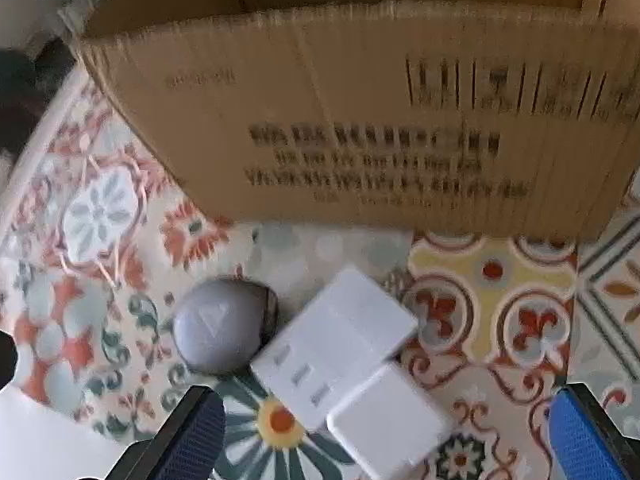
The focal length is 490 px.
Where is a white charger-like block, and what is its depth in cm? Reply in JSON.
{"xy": [350, 326], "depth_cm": 23.7}
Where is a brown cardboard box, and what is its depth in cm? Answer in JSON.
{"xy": [443, 43], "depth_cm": 13.8}
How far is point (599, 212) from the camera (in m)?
0.22
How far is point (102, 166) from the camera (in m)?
0.33
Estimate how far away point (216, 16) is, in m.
0.26
